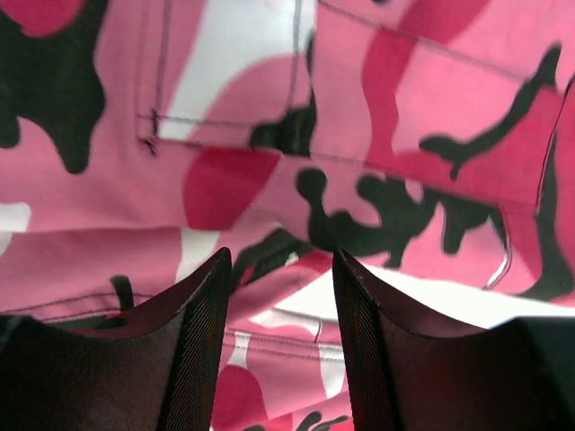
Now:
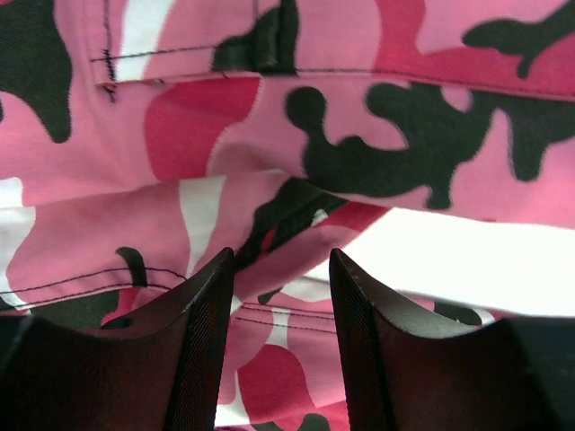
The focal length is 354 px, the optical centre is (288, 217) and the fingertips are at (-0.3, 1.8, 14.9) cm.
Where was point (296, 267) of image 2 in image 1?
[265, 299]
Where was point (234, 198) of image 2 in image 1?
[228, 239]
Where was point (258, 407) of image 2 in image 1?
[220, 420]
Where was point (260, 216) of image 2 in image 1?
[243, 255]
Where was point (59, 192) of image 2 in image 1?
[69, 221]
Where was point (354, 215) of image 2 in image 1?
[320, 261]
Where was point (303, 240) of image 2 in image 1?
[275, 277]
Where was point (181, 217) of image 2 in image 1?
[181, 254]
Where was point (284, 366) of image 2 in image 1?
[243, 384]
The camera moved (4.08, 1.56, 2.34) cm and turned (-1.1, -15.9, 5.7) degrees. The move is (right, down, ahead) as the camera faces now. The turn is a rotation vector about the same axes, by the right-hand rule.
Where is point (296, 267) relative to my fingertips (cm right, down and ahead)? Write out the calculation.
In image 1: (265, 299)
Lens distortion: small
With the camera's turn undone = (265, 299) rotated by (1.1, 15.9, -5.7) degrees = (372, 291)
Disparity in x = 372 - 296 = 76 px
Pixels from centre = 372 - 288 = 84 px
Depth = (focal length * move right - pixels from centre * move ahead) / disparity = (354 * 4.08 - 84 * 2.34) / 76 = (1444.32 - 196.56) / 76 = 1247.76 / 76 = 16.4 cm
Right of the camera = (x - centre x) * depth / focal length = (296 - 288) * 16.4 / 354 = 0.4 cm
Down from the camera = (y - centre y) * depth / focal length = (267 - 217) * 16.4 / 354 = 2.3 cm
From the fingertips = (right, down, depth) - fingertips = (0.4, 2.3, 16.4) - (-0.3, 1.8, 14.9) = (0.7, 0.5, 1.5) cm
Between the fingers? maybe
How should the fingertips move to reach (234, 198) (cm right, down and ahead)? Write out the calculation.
In image 1: (228, 239)
Lens distortion: small
With the camera's turn undone = (228, 239) rotated by (1.1, 15.9, -5.7) degrees = (329, 233)
Disparity in x = 329 - 234 = 95 px
Pixels from centre = 329 - 288 = 41 px
Depth = (focal length * move right - pixels from centre * move ahead) / disparity = (354 * 4.08 - 41 * 2.34) / 95 = (1444.32 - 95.94) / 95 = 1348.38 / 95 = 14.2 cm
Right of the camera = (x - centre x) * depth / focal length = (234 - 288) * 14.2 / 354 = -2.2 cm
Down from the camera = (y - centre y) * depth / focal length = (198 - 217) * 14.2 / 354 = -0.8 cm
From the fingertips = (right, down, depth) - fingertips = (-2.2, -0.8, 14.2) - (-0.3, 1.8, 14.9) = (-1.9, -2.6, -0.7) cm
Between the fingers? no
